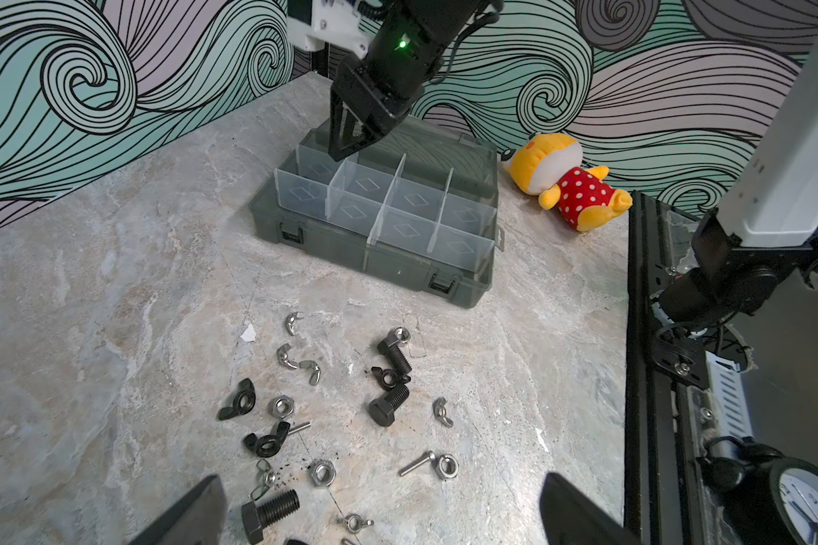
(1) What about the black bolt at [258, 517], within 0.5 m of the jaw tips?
(A) Yes
(B) No
Solution: (A) Yes
(2) How far apart are the jaw tips and the thin silver screw at [427, 457]?
(A) 0.34 m
(B) 0.23 m
Solution: (B) 0.23 m
